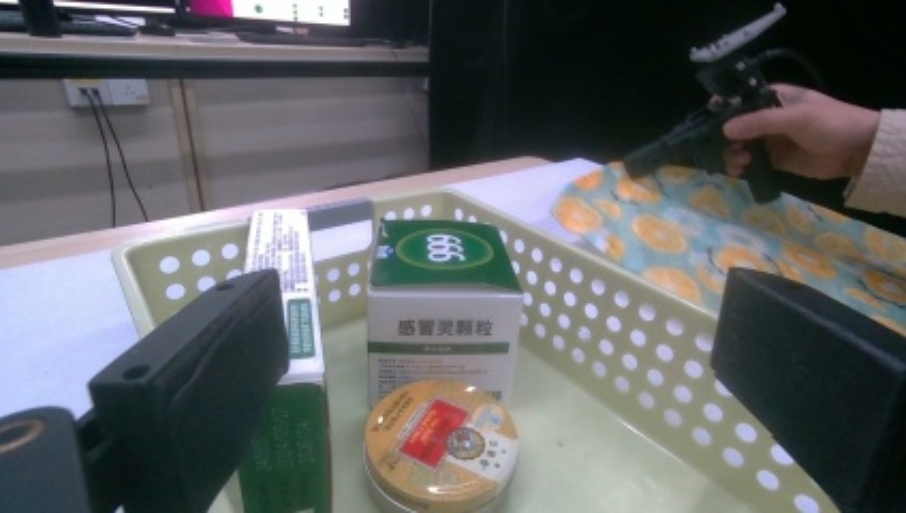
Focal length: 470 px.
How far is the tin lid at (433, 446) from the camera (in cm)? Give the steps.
Real size ≈ 6.7 cm
Opposite edges: (366, 446), (516, 446)
Size in pixels = 516 − 366 = 150 px
Distance = focal length × real size / size in pixels = 470 × 6.7 / 150 = 21.0 cm
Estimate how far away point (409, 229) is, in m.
0.28
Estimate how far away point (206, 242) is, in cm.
24.7
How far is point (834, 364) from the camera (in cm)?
6.7
